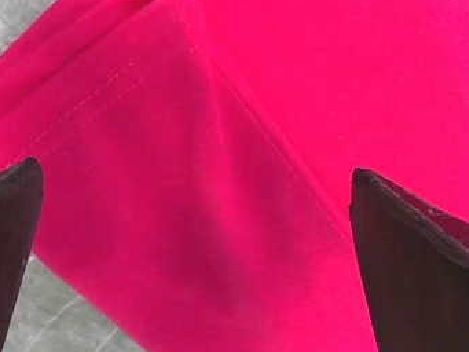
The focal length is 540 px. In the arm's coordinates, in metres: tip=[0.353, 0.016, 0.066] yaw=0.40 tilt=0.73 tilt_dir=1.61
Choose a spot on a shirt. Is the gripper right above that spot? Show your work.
Shirt: pixel (231, 125)
Going straight down, the gripper lands at: (157, 134)
Error right in the image ≈ 0.028 m
Error up in the image ≈ 0.002 m
Image right, in the arm's axes = (cos(yaw), sin(yaw)) = (cos(0.40), sin(0.40)) = (0.921, 0.389)
Image up, in the arm's axes = (-sin(yaw), cos(yaw)) = (-0.389, 0.921)
Move = error right · image right + error up · image up = 0.028 · (0.921, 0.389) + 0.002 · (-0.389, 0.921) = (0.025, 0.013) m
New position = tip + move = (0.353, 0.016) + (0.025, 0.013) = (0.378, 0.029) m
Length of the move = √(0.025² + 0.013²) = 0.028 m
Lined up (within 0.02 m)? 0.028 ≥ 0.02, so no
